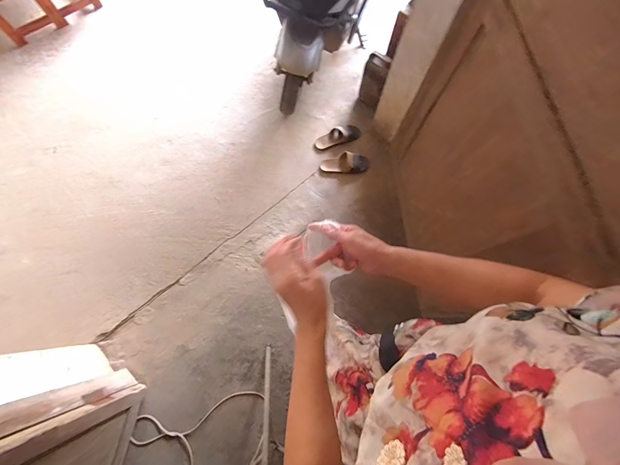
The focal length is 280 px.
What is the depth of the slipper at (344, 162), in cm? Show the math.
Edge pixels: (320, 164), (369, 164)
True size across the view ~ 26.6 cm
Size in the image = 369 - 320 = 49 px
Depth = focal length * true size / size in the image = 280 * 26.6 / 49 = 152.0 cm
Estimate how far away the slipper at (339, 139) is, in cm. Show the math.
Edge pixels: (313, 144), (359, 129)
True size across the view ~ 26.7 cm
Size in the image = sqrt((359 - 313)**2 + (144 - 129)**2) = 48 px
Depth = focal length * true size / size in the image = 280 * 26.7 / 48 = 155.8 cm
